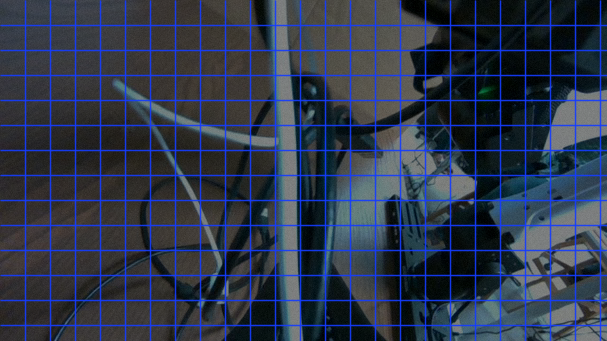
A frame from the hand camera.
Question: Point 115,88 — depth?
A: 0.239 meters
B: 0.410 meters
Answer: B

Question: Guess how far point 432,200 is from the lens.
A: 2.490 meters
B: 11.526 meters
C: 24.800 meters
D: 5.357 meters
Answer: A

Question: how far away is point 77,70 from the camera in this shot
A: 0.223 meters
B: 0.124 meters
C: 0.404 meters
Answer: C

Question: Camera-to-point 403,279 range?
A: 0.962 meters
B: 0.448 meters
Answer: B

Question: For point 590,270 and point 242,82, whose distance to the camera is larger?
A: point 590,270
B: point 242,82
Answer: A

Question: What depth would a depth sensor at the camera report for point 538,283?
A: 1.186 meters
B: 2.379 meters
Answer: B

